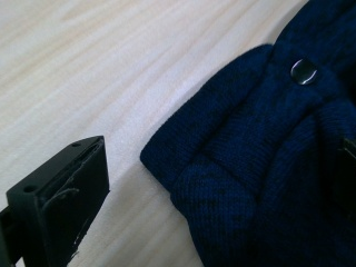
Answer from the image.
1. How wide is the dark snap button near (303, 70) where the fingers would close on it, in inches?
0.4 in
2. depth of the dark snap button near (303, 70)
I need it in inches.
4.1 in
